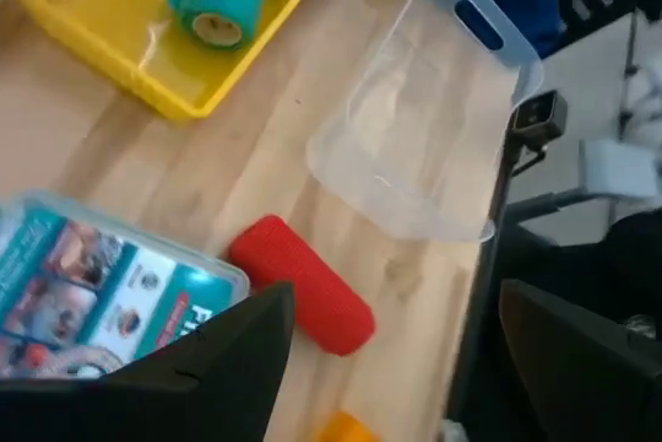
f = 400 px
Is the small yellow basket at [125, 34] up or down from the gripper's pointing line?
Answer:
Up.
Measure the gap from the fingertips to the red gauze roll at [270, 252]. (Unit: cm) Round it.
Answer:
Approx. 15cm.
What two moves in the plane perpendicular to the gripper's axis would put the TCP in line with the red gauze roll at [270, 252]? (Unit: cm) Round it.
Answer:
7cm to the left and 4cm down.
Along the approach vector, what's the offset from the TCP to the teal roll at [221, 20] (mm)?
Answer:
Approx. 173mm.
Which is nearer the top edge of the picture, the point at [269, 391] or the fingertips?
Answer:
The fingertips.
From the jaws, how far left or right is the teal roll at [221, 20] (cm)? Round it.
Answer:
10cm to the left.
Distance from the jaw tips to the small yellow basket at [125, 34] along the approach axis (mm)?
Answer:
Approx. 169mm.
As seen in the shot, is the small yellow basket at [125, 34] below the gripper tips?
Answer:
No.
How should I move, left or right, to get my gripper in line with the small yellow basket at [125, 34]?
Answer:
Left.
